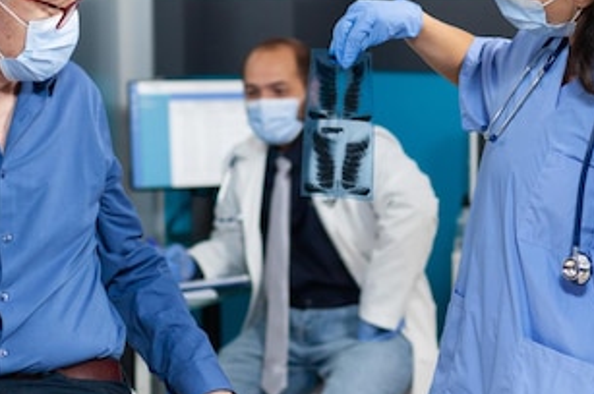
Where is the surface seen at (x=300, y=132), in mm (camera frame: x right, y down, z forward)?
(9, -148, 3513)

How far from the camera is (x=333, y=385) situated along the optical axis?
3.39 m

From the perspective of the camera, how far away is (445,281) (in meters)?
4.50

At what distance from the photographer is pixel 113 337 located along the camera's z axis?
6.99 feet

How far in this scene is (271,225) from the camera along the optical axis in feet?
11.5

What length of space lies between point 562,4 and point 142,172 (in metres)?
2.26

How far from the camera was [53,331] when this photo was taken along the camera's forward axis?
205cm

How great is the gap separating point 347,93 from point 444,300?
216cm

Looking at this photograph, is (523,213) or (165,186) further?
(165,186)

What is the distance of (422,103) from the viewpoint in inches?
175

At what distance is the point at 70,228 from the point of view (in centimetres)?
210

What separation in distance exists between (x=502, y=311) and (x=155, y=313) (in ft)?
1.67

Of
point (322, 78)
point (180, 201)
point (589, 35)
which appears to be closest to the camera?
point (589, 35)

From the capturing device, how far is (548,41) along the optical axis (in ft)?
6.85

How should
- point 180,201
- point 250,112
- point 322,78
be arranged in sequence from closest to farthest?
point 322,78, point 250,112, point 180,201

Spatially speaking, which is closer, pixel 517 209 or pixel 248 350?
pixel 517 209

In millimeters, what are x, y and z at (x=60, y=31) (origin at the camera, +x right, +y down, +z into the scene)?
(-316, -222, 2064)

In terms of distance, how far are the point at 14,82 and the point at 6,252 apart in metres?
0.25

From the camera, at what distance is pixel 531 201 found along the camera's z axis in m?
1.99

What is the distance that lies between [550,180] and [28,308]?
0.70 meters

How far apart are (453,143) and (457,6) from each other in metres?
0.40

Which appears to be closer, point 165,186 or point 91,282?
point 91,282

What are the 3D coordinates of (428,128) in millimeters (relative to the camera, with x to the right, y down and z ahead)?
(382, -199, 4435)
